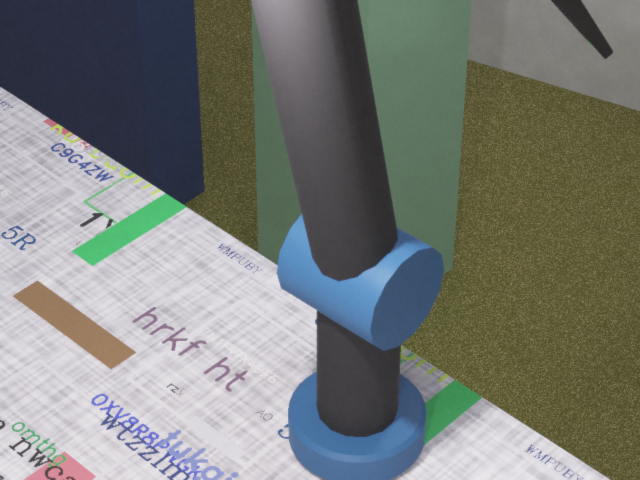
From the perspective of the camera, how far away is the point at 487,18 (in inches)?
132.42

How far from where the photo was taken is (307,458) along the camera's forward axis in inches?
53.00

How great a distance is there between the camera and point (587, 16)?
4.446 feet

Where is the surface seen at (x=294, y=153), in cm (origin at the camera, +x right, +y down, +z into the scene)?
(-1.7, -5.9, 113.5)

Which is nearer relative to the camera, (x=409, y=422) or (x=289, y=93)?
(x=289, y=93)

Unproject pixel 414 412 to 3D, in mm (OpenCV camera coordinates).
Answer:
(77, 140, 1360)

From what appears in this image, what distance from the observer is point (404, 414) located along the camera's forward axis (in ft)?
4.456

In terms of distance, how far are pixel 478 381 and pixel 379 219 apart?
158.7cm

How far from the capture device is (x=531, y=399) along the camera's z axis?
2710 mm

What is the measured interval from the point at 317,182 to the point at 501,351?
1.693 m

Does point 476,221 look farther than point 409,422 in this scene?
Yes

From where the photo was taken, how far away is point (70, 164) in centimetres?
166.6

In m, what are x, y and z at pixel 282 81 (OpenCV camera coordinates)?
(-0.024, -0.102, 1.079)

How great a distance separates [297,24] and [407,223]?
1739mm

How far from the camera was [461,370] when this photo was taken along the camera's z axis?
2760mm

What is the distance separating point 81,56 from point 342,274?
1.813m

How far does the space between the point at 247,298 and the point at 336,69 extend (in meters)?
0.486

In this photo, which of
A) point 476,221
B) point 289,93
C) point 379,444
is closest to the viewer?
point 289,93

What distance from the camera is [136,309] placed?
4.936ft

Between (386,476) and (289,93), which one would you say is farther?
(386,476)

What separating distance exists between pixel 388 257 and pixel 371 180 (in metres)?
0.083

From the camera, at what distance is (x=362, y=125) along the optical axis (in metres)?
1.114

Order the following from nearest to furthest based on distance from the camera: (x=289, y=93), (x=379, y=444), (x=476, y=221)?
1. (x=289, y=93)
2. (x=379, y=444)
3. (x=476, y=221)
